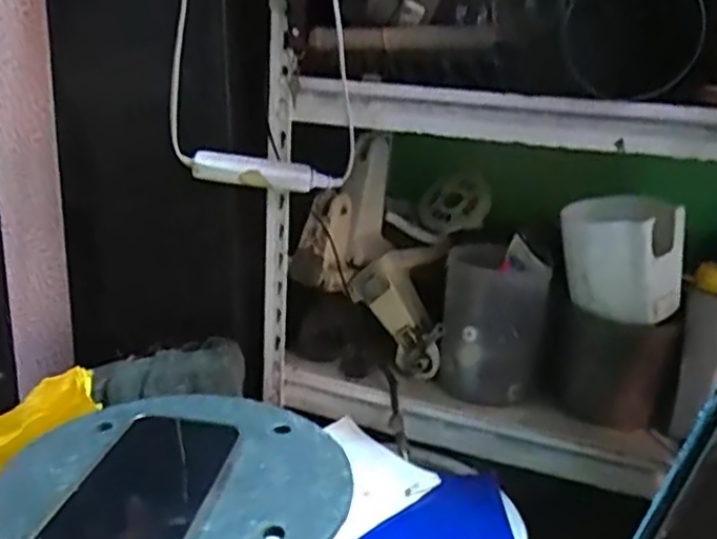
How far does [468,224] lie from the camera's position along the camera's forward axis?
3.649ft

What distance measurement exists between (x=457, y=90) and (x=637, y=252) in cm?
26.7

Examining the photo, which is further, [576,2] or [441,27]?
[441,27]

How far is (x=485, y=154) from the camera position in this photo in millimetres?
1086

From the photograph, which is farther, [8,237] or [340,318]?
[340,318]

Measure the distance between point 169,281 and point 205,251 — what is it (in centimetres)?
8.1

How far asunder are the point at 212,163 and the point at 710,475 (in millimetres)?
571

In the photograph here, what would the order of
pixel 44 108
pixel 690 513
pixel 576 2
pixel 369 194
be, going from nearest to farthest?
pixel 690 513
pixel 576 2
pixel 44 108
pixel 369 194

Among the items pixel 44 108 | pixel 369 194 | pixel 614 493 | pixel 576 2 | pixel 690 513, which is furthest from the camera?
pixel 369 194

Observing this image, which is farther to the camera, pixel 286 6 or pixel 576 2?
pixel 286 6

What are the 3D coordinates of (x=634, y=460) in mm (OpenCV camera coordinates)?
(306, 211, 779)

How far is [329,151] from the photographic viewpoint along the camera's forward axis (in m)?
0.826

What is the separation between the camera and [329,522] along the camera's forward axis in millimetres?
416

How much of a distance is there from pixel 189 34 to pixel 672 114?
1.739 feet

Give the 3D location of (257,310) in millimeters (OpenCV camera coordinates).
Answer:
(-141, 56, 976)

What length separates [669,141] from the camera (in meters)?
0.681

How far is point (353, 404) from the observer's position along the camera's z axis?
0.913m

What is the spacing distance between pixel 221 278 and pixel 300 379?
0.175m

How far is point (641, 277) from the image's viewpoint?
78.0 cm

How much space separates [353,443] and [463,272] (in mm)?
249

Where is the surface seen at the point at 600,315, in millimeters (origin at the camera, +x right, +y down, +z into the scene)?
(286, 54, 829)

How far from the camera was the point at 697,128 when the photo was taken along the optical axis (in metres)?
0.667

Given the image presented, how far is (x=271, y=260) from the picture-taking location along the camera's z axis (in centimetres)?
91.8
